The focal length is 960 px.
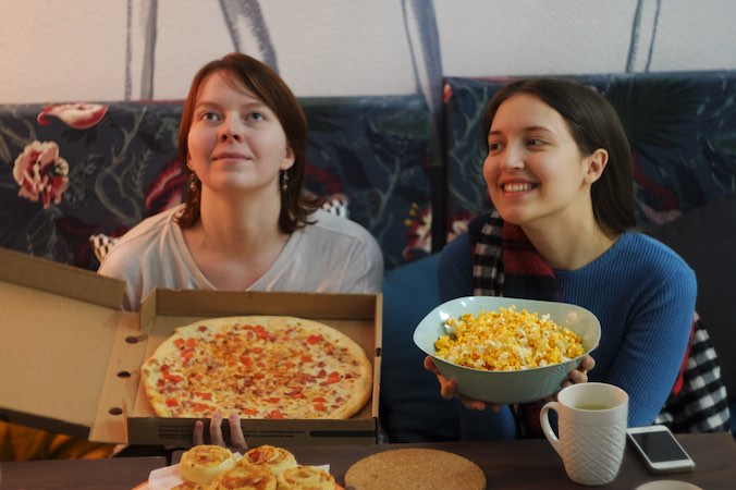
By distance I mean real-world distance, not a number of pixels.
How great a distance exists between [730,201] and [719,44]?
551mm

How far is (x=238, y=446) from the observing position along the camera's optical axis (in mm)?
1570

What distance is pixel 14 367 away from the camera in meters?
1.82

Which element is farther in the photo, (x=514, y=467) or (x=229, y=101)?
(x=229, y=101)

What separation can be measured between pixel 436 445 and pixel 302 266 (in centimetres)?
89

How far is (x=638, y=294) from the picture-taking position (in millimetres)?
1913

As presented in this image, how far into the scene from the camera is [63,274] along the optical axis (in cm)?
199

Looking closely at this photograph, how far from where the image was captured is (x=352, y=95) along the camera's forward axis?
9.64 ft

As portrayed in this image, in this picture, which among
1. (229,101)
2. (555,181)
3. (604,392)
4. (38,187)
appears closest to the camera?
(604,392)

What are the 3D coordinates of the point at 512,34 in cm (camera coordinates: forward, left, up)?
(291, -44, 64)

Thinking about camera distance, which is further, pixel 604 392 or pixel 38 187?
pixel 38 187

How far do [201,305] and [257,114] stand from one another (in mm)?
480

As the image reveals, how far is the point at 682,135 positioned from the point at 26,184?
189 cm

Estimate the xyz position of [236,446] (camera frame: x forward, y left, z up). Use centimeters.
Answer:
(158, 22, -33)

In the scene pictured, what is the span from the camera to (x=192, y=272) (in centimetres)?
231

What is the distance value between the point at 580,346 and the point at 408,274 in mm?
1103

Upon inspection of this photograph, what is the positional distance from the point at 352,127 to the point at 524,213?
1.01m

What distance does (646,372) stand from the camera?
1.82 m

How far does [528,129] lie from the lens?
6.23 ft

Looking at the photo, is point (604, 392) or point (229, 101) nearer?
point (604, 392)

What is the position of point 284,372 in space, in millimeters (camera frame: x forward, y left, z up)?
(1951, 169, -259)

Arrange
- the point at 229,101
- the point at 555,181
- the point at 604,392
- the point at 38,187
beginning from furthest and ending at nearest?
the point at 38,187 > the point at 229,101 > the point at 555,181 > the point at 604,392

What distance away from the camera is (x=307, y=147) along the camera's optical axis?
9.07 ft
